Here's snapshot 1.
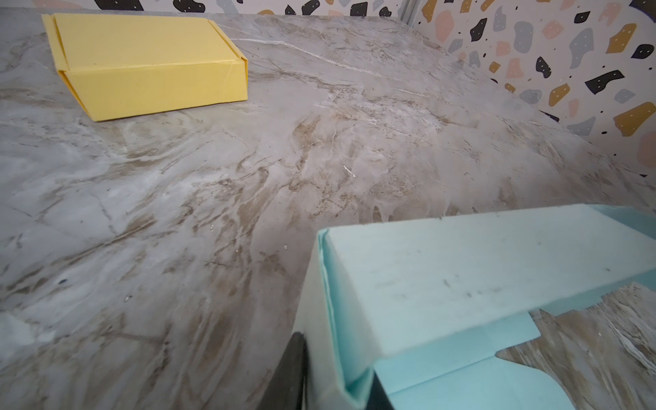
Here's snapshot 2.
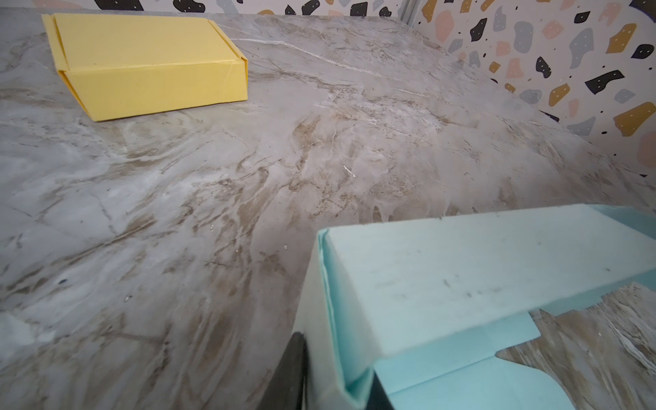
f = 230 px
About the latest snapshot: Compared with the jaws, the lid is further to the left in the image.
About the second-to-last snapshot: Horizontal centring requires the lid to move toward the right.
